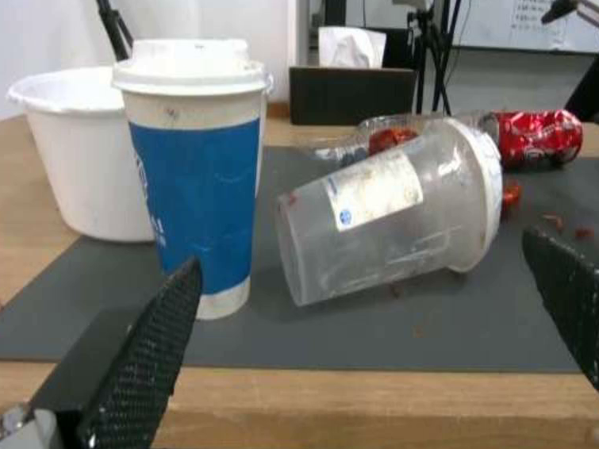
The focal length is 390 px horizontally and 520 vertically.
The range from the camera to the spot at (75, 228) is 34.0 cm.
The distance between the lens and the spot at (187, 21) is 75.2 cm.
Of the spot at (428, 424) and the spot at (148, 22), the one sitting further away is the spot at (148, 22).
